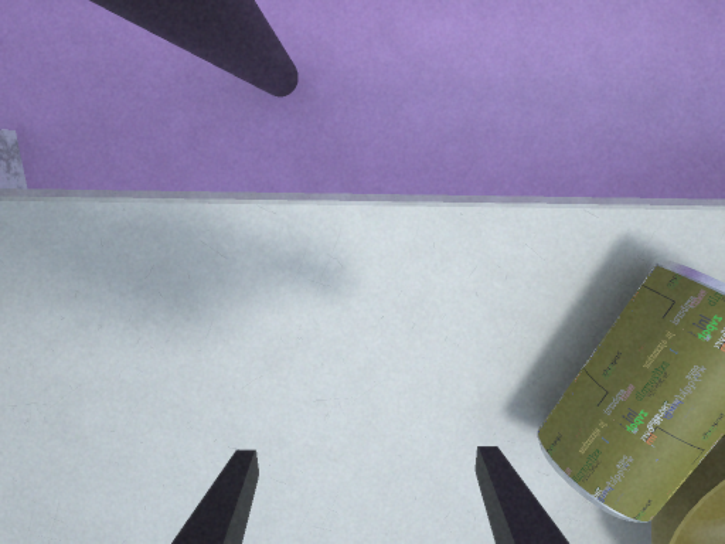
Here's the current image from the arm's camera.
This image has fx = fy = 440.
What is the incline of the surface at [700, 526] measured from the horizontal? 9°
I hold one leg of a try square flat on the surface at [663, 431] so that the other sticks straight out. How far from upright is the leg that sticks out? 24°
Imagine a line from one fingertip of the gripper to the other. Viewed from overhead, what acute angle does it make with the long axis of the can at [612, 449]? 62°
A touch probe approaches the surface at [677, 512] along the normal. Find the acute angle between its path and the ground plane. 15°
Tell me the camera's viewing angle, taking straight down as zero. 18°
